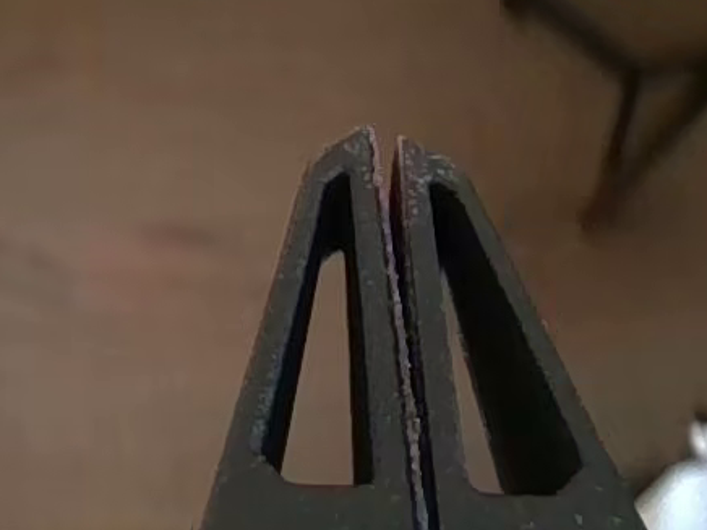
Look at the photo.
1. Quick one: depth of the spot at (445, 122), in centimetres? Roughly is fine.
98
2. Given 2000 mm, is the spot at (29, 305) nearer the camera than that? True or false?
true
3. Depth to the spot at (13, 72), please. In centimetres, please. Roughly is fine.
99
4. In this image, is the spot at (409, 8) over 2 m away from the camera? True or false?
false
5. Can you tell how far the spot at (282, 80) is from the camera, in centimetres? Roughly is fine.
99
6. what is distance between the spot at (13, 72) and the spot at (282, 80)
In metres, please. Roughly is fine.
0.26
